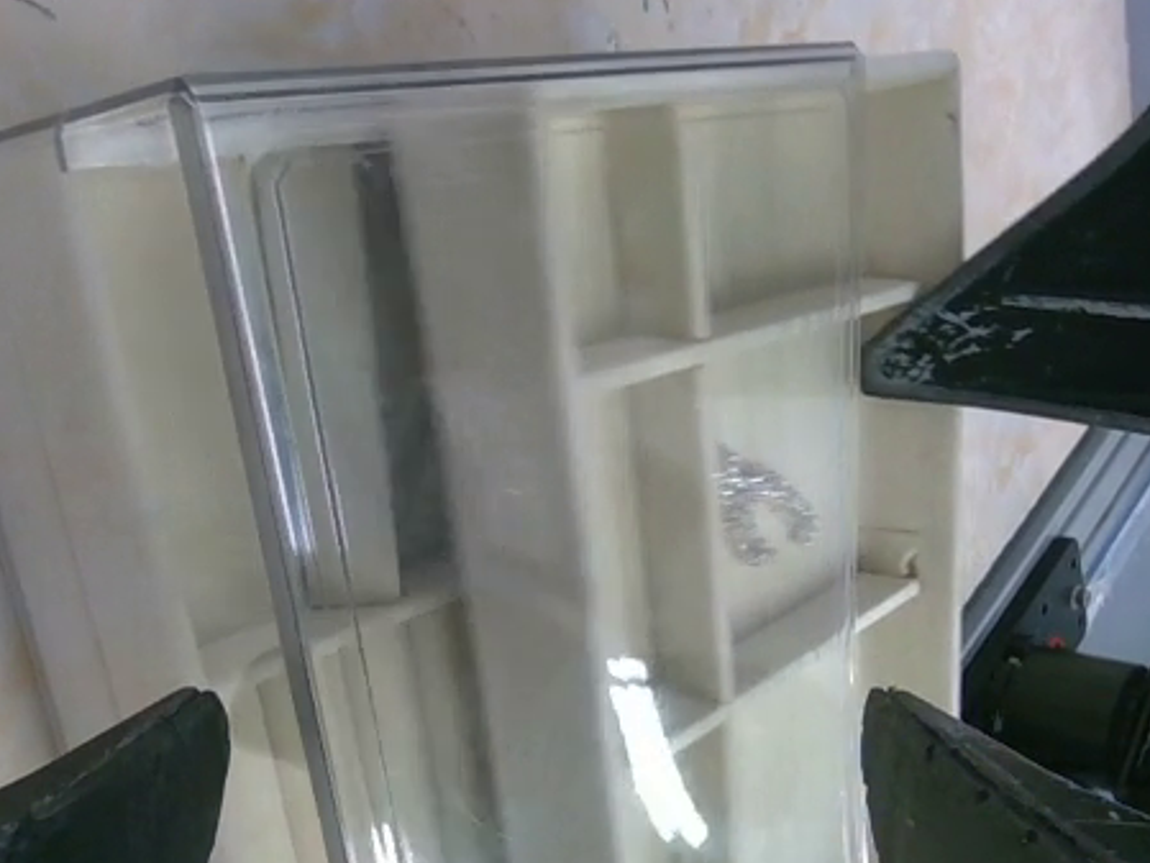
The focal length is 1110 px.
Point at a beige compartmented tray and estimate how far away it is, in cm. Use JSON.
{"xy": [654, 270], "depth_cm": 19.4}
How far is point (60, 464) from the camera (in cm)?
17.2
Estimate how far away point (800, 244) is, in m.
0.213
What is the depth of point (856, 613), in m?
0.258
